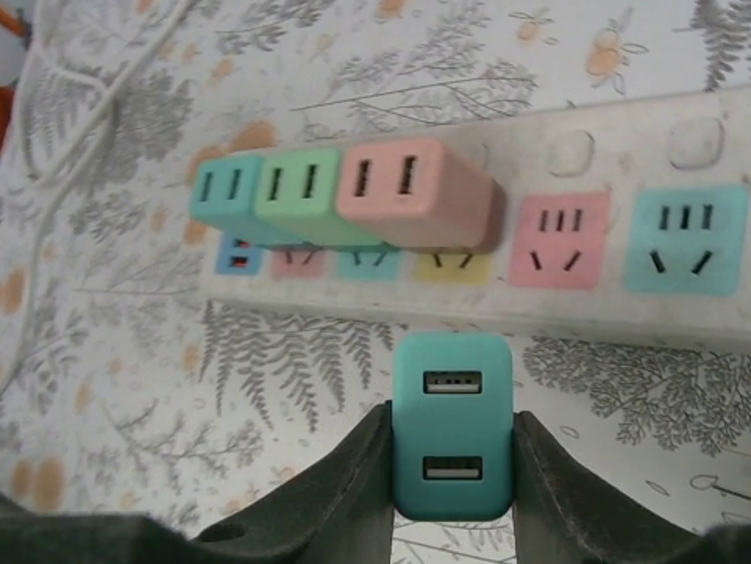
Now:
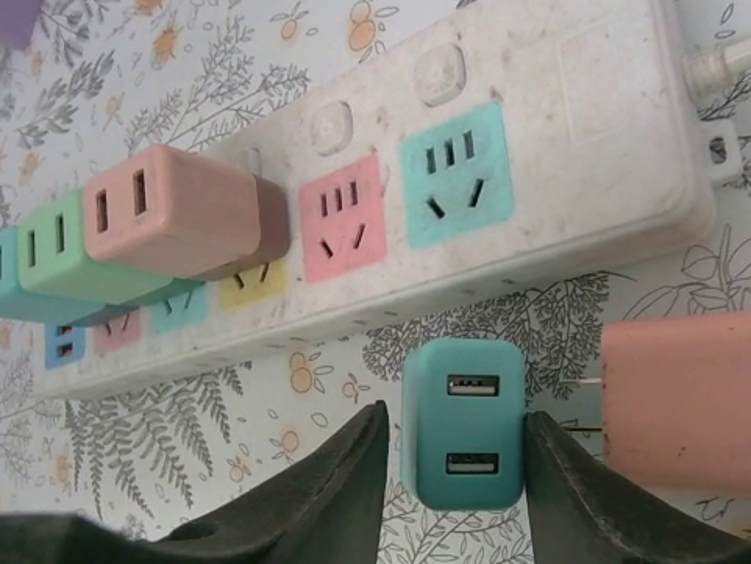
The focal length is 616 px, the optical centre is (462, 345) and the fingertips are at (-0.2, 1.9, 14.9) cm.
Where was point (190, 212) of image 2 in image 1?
[446, 205]
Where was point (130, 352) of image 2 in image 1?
[307, 286]
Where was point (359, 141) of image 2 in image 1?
[596, 175]
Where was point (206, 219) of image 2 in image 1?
[453, 213]
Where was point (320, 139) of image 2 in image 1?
[557, 162]
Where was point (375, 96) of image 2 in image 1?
[623, 140]
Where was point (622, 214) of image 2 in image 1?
out of view
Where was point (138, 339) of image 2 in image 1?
[318, 277]
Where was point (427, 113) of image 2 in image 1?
[672, 173]
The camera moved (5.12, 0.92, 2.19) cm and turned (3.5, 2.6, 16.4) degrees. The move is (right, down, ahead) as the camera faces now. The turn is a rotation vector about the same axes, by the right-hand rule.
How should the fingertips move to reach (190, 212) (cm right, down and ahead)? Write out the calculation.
Same point in image 1: (446, 205)
Lens distortion: small
With the camera's turn undone = (446, 205) rotated by (-3.5, -2.6, -16.4) degrees = (385, 257)
Parallax in x = 385 - 190 = 195 px
Pixels from centre = 385 - 462 = -77 px
Depth = (focal length · move right - pixels from centre · move ahead) / parallax = (616 · 5.12 - (-77) · 2.19) / 195 = (3153.92 - (-168.63)) / 195 = 3322.55 / 195 = 17.0 cm
Right of the camera = (x - centre x) · depth / focal length = (190 - 462) · 17.0 / 616 = -7.5 cm
Down from the camera = (y - centre y) · depth / focal length = (212 - 345) · 17.0 / 616 = -3.7 cm
Offset = (right, down, depth) - fingertips = (-7.5, -3.7, 17.0) - (-0.2, 1.9, 14.9) = (-7.3, -5.6, 2.1) cm
Between the fingers? no
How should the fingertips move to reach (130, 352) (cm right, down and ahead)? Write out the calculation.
Same point in image 1: (307, 286)
Lens distortion: small
With the camera's turn undone = (307, 286) rotated by (-3.5, -2.6, -16.4) degrees = (272, 373)
Parallax in x = 272 - 130 = 142 px
Pixels from centre = 272 - 462 = -190 px
Depth = (focal length · move right - pixels from centre · move ahead) / parallax = (616 · 5.12 - (-190) · 2.19) / 142 = (3153.92 - (-416.1)) / 142 = 3570.02 / 142 = 25.1 cm
Right of the camera = (x - centre x) · depth / focal length = (130 - 462) · 25.1 / 616 = -13.5 cm
Down from the camera = (y - centre y) · depth / focal length = (352 - 345) · 25.1 / 616 = 0.3 cm
Offset = (right, down, depth) - fingertips = (-13.5, 0.3, 25.1) - (-0.2, 1.9, 14.9) = (-13.3, -1.6, 10.2) cm
Between the fingers? no
